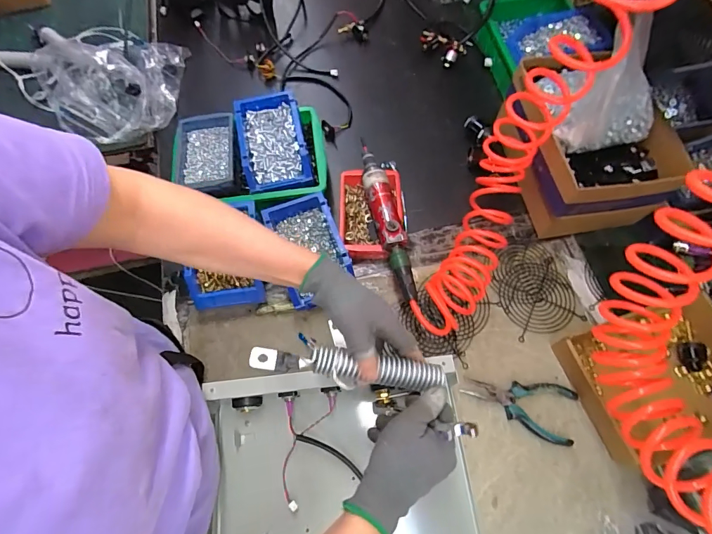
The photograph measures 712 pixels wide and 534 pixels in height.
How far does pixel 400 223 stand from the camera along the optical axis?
581 millimetres

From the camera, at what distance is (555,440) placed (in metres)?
0.524

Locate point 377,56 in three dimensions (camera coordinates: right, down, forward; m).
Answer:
(0.047, -0.452, 0.839)

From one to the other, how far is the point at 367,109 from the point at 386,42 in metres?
0.180

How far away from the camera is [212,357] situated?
592 mm

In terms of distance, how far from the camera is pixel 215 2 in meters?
0.862

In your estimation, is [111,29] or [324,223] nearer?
[324,223]

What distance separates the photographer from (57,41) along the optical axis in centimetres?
79.9

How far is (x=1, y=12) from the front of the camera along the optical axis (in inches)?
35.35

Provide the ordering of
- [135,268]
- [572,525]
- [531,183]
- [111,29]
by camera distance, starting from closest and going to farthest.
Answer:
[572,525]
[531,183]
[111,29]
[135,268]

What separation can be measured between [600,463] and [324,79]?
0.808m

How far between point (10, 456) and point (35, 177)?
16.4 centimetres

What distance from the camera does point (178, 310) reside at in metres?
0.620

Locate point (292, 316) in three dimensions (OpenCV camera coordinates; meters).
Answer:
(-0.100, 0.077, 0.609)

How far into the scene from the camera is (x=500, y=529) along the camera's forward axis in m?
0.497

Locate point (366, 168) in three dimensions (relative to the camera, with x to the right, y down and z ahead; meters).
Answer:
(0.017, -0.158, 0.627)

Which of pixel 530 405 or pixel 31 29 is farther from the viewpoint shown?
pixel 31 29

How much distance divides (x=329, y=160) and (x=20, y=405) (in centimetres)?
60.7

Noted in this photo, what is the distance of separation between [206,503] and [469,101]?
774 millimetres

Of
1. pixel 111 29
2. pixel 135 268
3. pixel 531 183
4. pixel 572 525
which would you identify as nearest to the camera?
pixel 572 525

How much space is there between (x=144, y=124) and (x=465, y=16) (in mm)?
727

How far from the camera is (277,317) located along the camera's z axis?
61.0 centimetres

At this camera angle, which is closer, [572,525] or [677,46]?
[572,525]
